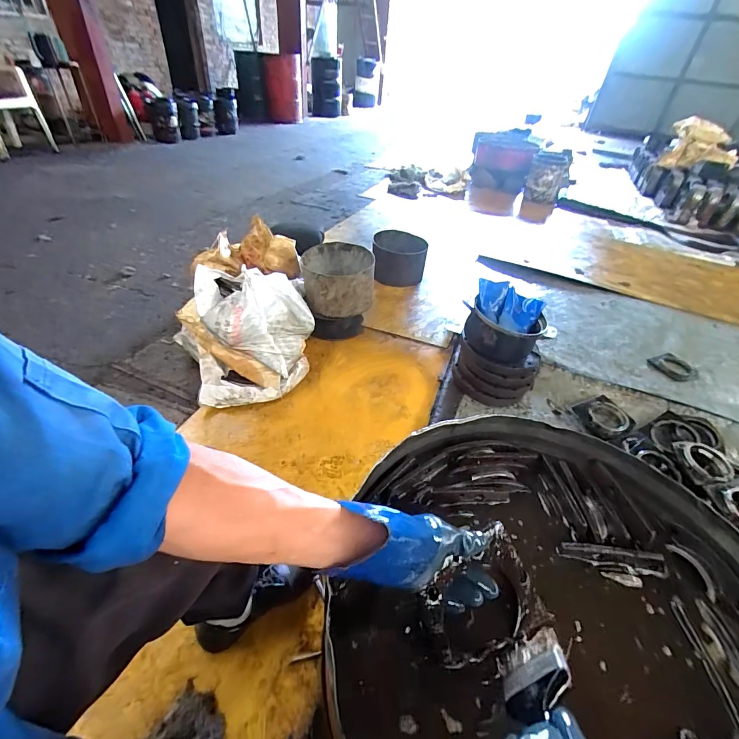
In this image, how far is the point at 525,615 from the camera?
47.5 cm

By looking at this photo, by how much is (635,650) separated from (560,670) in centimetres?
18.4

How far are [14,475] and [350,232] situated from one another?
7.348 ft

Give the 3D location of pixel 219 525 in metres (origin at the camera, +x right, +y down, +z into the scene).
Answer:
(-0.138, 0.143, 0.345)

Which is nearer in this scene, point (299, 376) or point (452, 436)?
point (452, 436)

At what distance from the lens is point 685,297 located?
189.7 centimetres

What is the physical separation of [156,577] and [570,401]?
1.261 meters

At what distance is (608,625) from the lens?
485mm

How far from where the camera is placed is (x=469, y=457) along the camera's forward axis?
653mm

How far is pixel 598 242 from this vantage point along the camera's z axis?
244.6cm

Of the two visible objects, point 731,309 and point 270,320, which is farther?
point 731,309

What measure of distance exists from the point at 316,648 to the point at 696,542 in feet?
2.252

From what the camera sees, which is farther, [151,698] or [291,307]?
[291,307]

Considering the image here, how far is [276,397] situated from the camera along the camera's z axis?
1.231 metres

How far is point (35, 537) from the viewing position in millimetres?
267

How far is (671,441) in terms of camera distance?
1115mm

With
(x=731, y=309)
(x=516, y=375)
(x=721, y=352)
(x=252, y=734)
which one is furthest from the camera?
(x=731, y=309)

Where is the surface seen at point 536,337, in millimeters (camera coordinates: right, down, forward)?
(490, -96, 1107)

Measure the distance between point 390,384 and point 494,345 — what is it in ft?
1.285

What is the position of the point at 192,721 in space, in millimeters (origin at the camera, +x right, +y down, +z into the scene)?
(-295, 585, 625)

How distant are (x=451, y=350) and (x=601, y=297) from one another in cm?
96.1

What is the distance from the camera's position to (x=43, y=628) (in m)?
0.327

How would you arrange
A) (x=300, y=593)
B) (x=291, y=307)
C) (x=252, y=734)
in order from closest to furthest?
(x=252, y=734), (x=300, y=593), (x=291, y=307)
